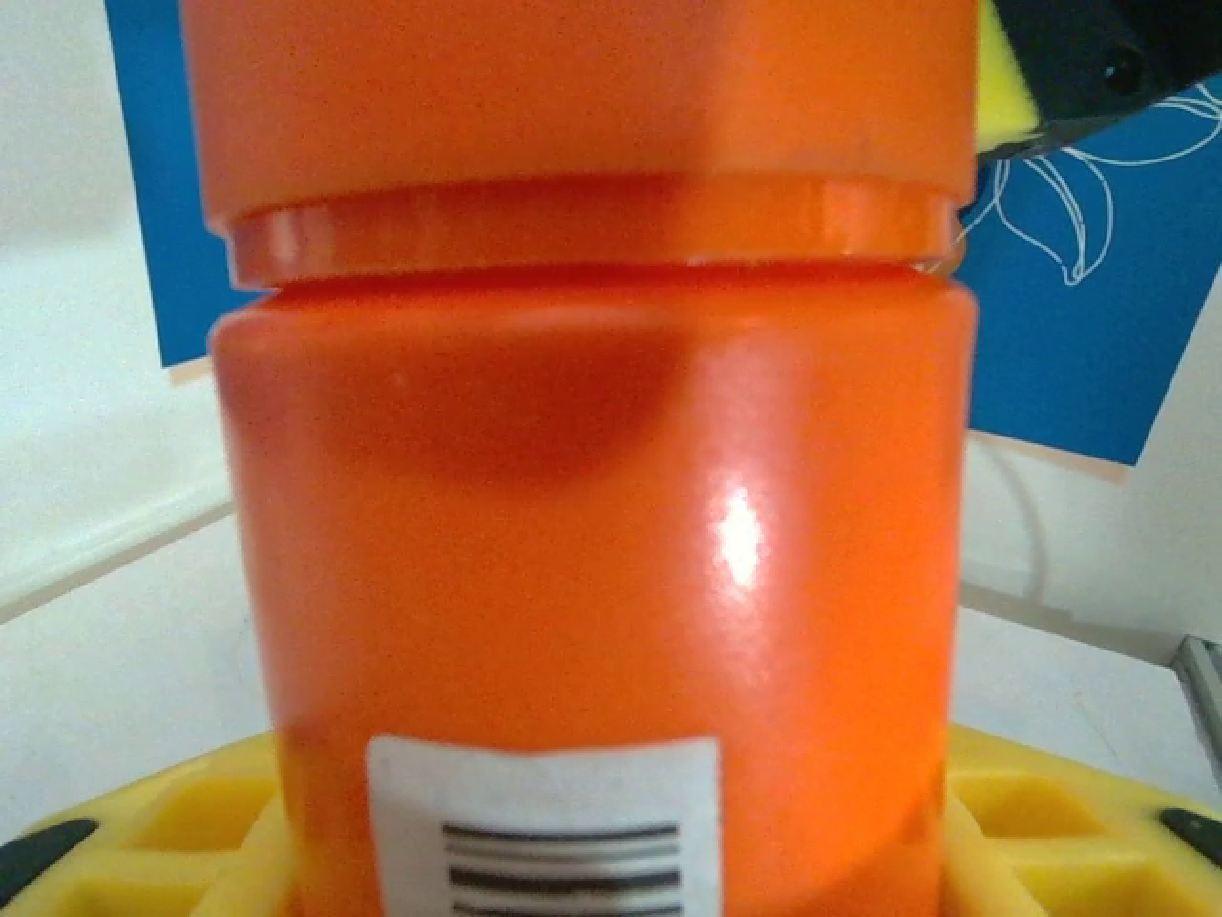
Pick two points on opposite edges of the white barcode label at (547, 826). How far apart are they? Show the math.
True span ~ 2.4 cm
Opposite edges: (373, 826), (718, 826)
Span in the image = 718 - 373 = 345 px
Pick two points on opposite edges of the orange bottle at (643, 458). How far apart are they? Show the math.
True span ~ 5.2 cm
Opposite edges: (231, 458), (959, 458)
Span in the image = 959 - 231 = 728 px
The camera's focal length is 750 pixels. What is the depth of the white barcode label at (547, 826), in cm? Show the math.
Depth = focal length * true span / span in the image = 750 * 2.4 / 345 = 5.2 cm
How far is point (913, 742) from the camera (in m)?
0.06
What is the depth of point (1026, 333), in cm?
55.9
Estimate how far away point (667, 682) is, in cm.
4.7
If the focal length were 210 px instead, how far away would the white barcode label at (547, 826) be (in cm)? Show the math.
Depth = focal length * true span / span in the image = 210 * 2.4 / 345 = 1.5 cm
